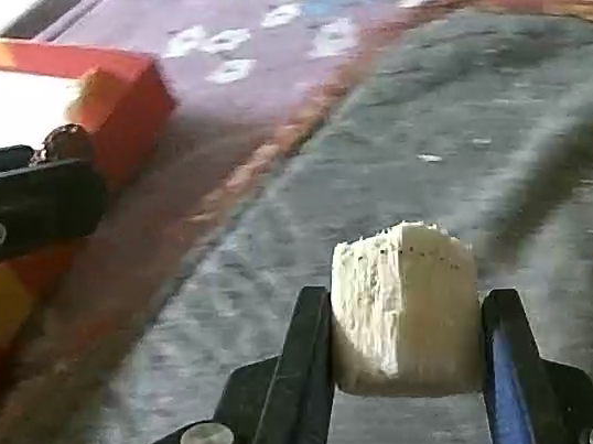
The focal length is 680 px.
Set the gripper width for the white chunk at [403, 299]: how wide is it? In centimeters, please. 2.5
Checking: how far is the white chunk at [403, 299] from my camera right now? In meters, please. 0.109
